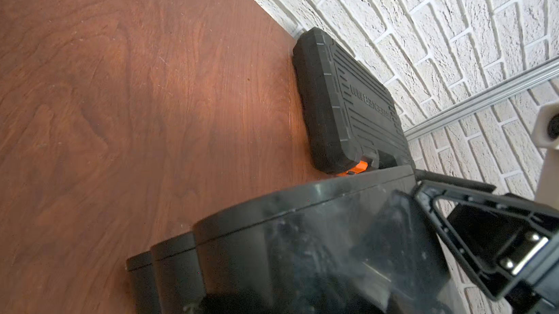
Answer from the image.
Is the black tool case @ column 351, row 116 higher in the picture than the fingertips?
yes
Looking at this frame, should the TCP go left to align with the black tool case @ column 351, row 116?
no
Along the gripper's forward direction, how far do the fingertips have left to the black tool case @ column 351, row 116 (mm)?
355 millimetres
